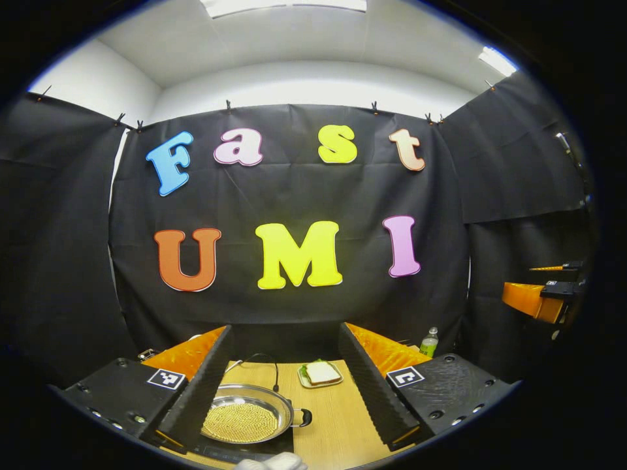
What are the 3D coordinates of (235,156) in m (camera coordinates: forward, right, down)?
(0.789, -0.325, -0.386)

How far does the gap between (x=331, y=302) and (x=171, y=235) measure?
71.7 cm

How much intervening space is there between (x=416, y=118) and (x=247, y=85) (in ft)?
3.445

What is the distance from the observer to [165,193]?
712mm

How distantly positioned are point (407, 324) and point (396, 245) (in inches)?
16.15

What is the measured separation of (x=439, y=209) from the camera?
89.1 centimetres

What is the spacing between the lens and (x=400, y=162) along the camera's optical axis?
91.6 cm

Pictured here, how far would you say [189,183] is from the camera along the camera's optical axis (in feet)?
2.429

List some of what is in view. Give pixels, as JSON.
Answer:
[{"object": "dark induction cooktop", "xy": [265, 447]}, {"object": "pot", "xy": [247, 421]}]

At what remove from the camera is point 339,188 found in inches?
33.86

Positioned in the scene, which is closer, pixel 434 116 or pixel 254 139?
pixel 254 139

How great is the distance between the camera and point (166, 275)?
0.677m

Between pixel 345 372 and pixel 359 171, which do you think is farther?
pixel 359 171

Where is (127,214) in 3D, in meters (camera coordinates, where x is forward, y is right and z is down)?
(0.644, -0.814, -0.110)

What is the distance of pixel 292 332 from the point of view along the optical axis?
0.747m

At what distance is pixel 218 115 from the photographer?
30.99 inches

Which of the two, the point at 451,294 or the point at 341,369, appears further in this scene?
the point at 451,294

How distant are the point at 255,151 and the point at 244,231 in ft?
1.301
